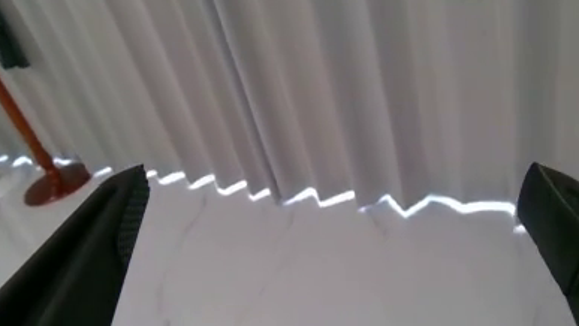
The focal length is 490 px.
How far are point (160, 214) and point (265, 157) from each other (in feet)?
1.786

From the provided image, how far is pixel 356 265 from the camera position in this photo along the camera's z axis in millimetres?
1523

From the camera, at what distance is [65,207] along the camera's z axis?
235.9 centimetres

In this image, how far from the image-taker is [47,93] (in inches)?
93.86

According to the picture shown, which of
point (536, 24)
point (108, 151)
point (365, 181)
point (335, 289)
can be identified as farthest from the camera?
point (108, 151)

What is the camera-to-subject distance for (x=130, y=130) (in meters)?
2.249

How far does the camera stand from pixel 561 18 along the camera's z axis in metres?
1.179

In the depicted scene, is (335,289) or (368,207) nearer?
(335,289)

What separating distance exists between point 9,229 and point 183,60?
1.308 metres

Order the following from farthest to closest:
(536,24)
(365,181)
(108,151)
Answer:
1. (108,151)
2. (365,181)
3. (536,24)

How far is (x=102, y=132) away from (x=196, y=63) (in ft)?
2.722

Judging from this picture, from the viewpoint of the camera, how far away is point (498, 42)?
1271 millimetres

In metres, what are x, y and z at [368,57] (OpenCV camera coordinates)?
(0.239, -0.312, 1.462)

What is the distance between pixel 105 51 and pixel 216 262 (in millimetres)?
1000

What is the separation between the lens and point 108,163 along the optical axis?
2.481 meters

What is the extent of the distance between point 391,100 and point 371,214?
1.405ft

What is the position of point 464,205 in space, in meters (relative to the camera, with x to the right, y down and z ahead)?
(0.585, 0.144, 1.596)

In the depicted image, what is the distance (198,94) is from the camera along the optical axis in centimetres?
189.0

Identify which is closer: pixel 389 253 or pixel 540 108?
pixel 540 108

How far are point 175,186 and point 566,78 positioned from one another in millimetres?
1617

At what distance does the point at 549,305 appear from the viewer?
3.990ft

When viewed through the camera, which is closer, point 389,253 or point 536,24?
point 536,24

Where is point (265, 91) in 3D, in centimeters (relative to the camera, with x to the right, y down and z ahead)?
(-8.1, -24.6, 172.4)
